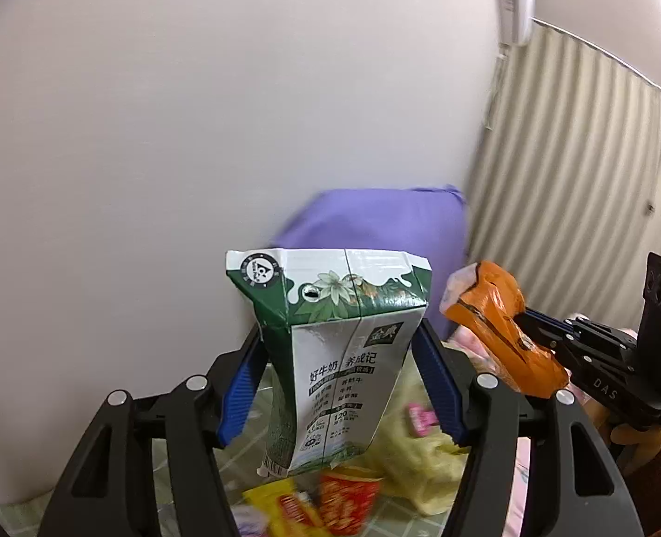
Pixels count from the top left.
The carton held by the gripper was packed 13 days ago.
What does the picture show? A black robotic gripper holds a drink carton above a bed-like surface with colorful packages on it, while another gripper on the right holds an orange package.
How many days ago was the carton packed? It was packed 13 days ago.
Depth reading at the point at (x=489, y=312) (millimeters)? Answer in a sentence. The range from the camera to the point at (x=489, y=312) is 200 mm.
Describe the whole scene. Two black grippers are at work in front of a plain pale wall, one holding a carton and the other an orange package. Below them are colorful snack-like packages and a pale yellow bag on a checked green cloth. A purple pillow-like object sits behind, and a ribbed beige curtain or screen hangs on the right.
Need to know if the point at (x=542, y=265) is further from the camera than the red packet at (x=347, y=500). yes
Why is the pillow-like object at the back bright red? It's purple, not red.
